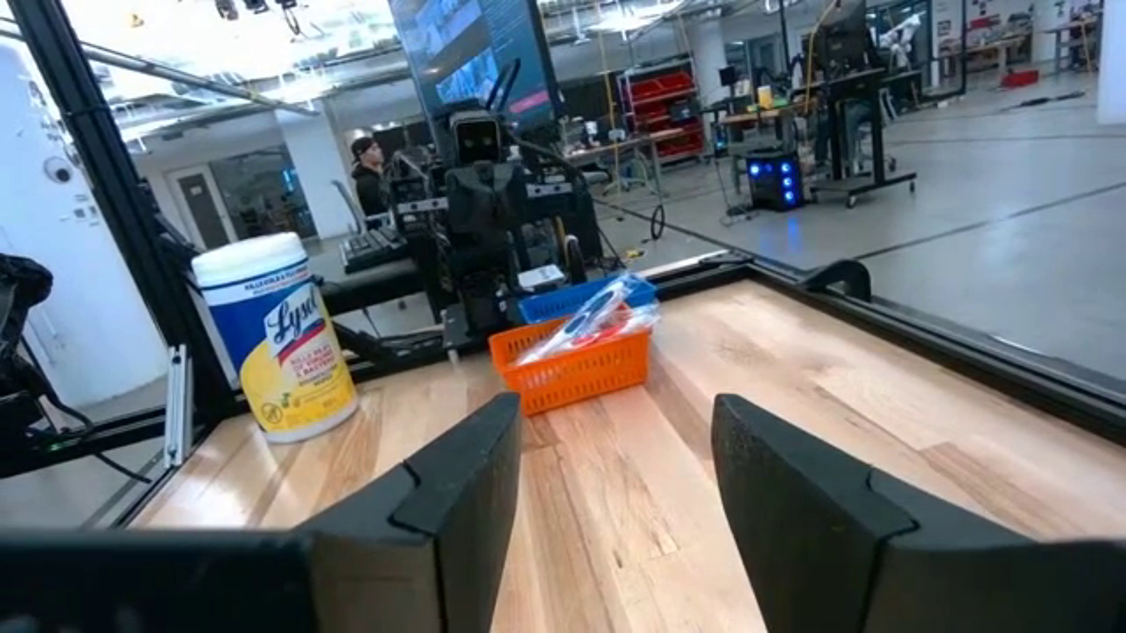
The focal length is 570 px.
Question: If the image were mistakenly rotated 180 degrees, which side of centre would the wipes canister land on, right or left?
Answer: Right

Question: If the camera pans steadily, which direction, left or right, makes the wipes canister drop out of view soonest?
Answer: Right

